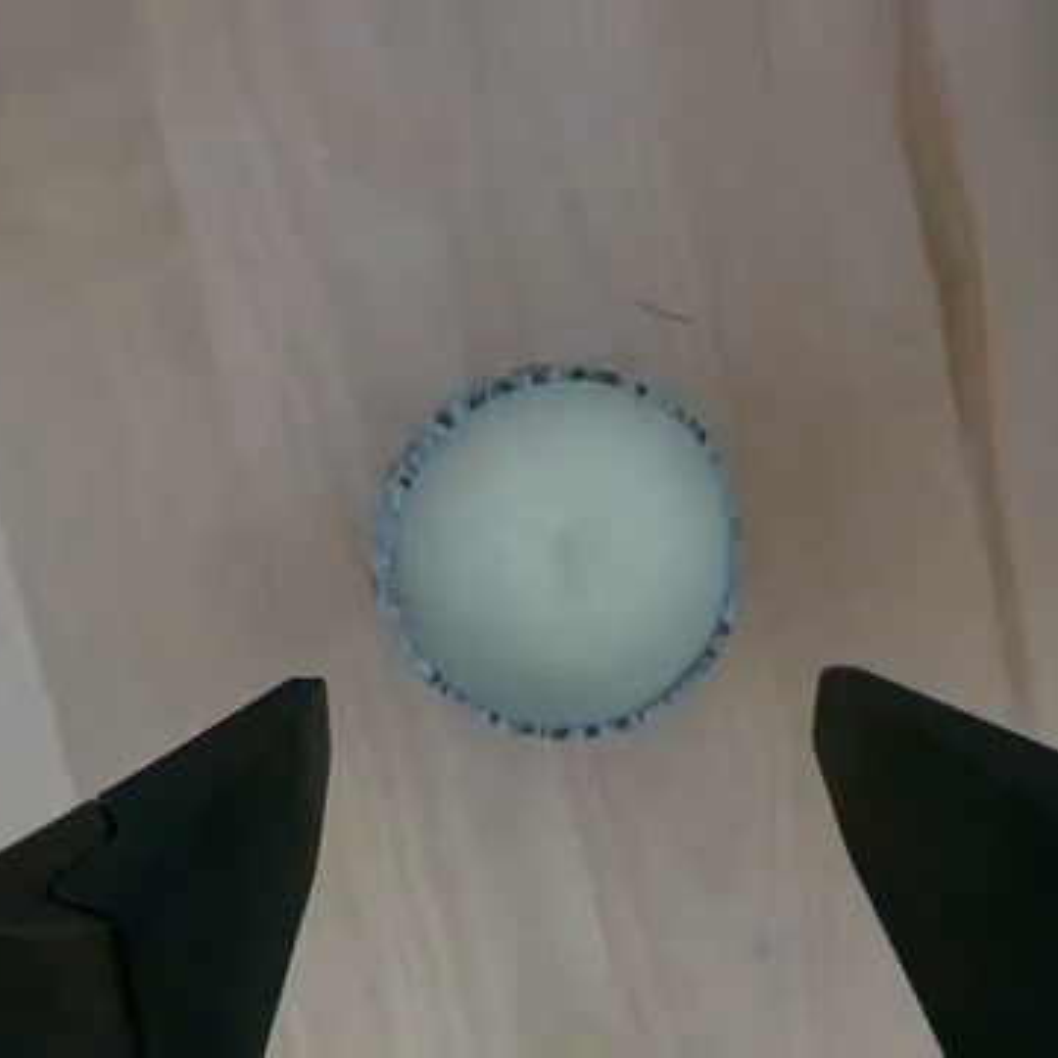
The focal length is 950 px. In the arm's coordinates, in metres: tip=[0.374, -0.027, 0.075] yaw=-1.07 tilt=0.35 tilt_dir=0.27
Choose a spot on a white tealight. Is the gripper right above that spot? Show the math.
White tealight: at (565, 527)
Spot straight below the gripper: (516, 652)
Gap right in the image ≈ 0.009 m
Gap up in the image ≈ 0.020 m
Image right, in the arm's axes = (cos(yaw), sin(yaw)) = (cos(-1.07), sin(-1.07)) = (0.480, -0.877)
Image up, in the arm's axes = (-sin(yaw), cos(yaw)) = (0.877, 0.480)
Move = gap right × image right + gap up × image up = 0.009 × (0.480, -0.877) + 0.020 × (0.877, 0.480) = (0.022, 0.002) m
New position = tip + move = (0.374, -0.027) + (0.022, 0.002) = (0.396, -0.025) m
Length of the move = √(0.022² + 0.002²) = 0.022 m
Lined up (within 0.02 m)? 0.022 ≥ 0.02, so no
